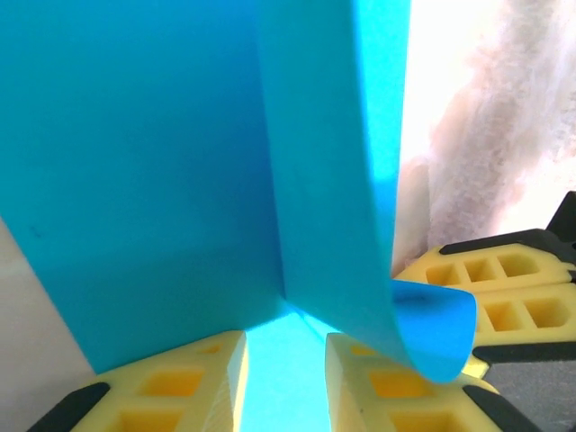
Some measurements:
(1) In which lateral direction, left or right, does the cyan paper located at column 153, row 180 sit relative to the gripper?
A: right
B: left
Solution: B
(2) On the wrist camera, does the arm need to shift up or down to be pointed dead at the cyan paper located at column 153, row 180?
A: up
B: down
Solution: A
